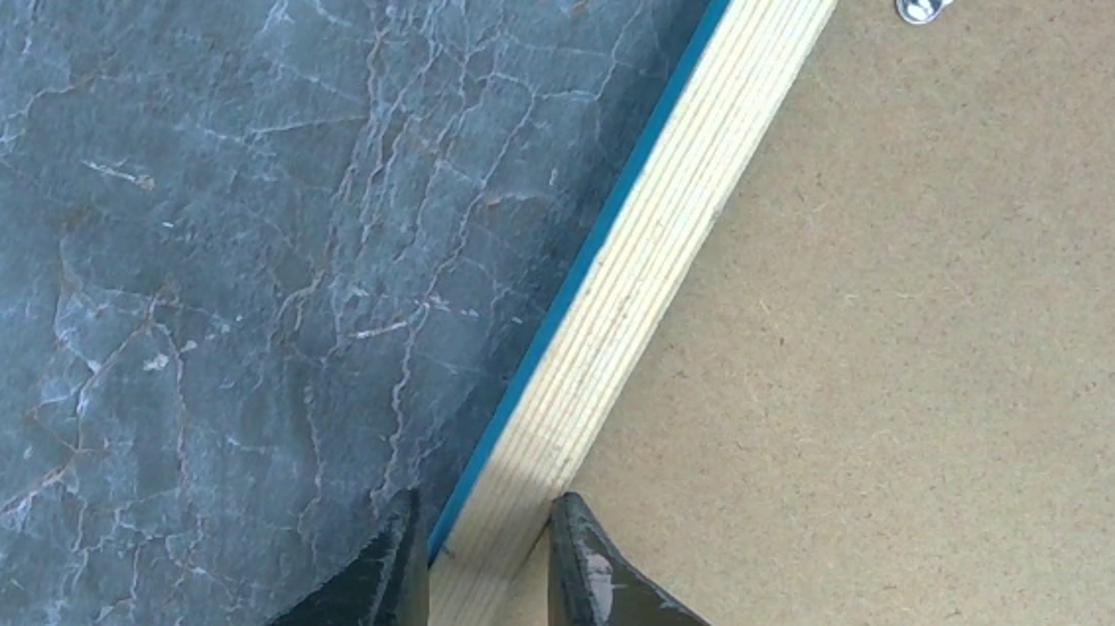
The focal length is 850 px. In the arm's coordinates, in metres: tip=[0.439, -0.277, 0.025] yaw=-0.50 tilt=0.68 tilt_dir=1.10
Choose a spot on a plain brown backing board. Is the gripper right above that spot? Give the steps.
Plain brown backing board: pixel (954, 461)
Spot straight below the gripper: (489, 512)
Offset right in the picture ≈ 0.083 m
Offset up in the picture ≈ 0.007 m
Picture right, in the arm's axes = (cos(yaw), sin(yaw)) = (cos(-0.50), sin(-0.50)) = (0.878, -0.479)
Picture up, in the arm's axes = (-sin(yaw), cos(yaw)) = (0.479, 0.878)
Move = offset right · picture right + offset up · picture up = 0.083 · (0.878, -0.479) + 0.007 · (0.479, 0.878) = (0.076, -0.034) m
New position = tip + move = (0.439, -0.277) + (0.076, -0.034) = (0.515, -0.311) m
Length of the move = √(0.076² + (-0.034)²) = 0.083 m
Lined up (within 0.02 m)? 0.083 ≥ 0.02, so no
